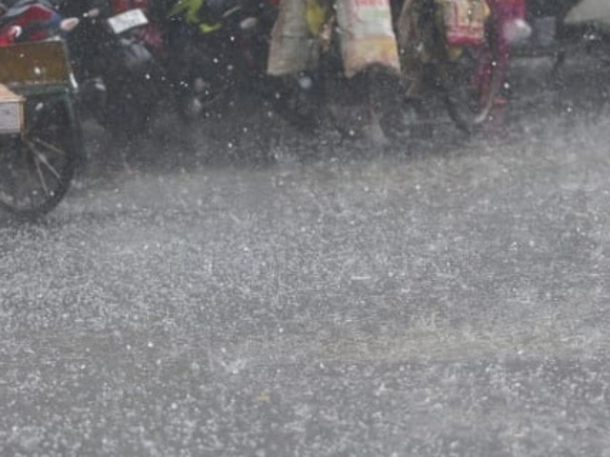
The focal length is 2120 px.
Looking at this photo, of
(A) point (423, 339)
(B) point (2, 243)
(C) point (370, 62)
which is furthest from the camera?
(C) point (370, 62)

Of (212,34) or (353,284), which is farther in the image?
(212,34)

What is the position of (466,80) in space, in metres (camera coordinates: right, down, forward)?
(0.95, -0.87, 12.53)

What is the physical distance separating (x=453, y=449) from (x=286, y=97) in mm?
6675

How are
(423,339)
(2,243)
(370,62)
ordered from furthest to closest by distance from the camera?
(370,62) > (2,243) > (423,339)

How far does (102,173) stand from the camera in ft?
38.8

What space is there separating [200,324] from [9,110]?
7.62 feet

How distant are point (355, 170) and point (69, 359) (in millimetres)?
4420

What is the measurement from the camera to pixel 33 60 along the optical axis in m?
10.3

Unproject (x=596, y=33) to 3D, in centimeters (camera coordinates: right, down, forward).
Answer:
(196, -131, 1424)

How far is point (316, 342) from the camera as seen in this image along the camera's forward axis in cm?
721

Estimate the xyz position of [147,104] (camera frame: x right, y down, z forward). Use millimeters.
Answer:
(-903, -710, 12191)

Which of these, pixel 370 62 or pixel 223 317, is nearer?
pixel 223 317

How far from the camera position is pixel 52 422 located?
6242 mm

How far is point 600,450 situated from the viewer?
5.70 m

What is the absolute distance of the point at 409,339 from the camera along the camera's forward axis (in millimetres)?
7205

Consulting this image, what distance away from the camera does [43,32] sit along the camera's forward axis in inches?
443

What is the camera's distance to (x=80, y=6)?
1213 centimetres

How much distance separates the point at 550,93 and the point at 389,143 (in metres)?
2.79

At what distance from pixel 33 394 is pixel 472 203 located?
12.8 feet

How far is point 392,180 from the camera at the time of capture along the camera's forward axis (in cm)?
1092

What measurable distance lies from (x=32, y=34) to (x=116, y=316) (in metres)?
3.74

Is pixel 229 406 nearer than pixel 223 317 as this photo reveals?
Yes
